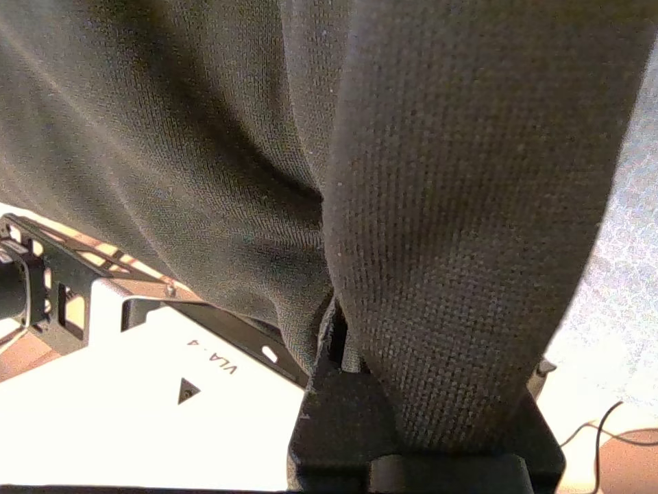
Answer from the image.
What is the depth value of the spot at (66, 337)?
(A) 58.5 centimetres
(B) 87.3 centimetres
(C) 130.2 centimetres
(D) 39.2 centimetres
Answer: A
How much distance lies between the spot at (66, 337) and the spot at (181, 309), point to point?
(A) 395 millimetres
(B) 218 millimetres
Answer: B
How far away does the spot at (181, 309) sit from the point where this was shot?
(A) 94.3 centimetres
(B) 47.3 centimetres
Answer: B
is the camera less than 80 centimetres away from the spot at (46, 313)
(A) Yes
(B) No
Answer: A
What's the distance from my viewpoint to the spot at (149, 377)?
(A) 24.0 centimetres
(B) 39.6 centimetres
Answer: B
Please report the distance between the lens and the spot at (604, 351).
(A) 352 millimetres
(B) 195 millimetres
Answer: B
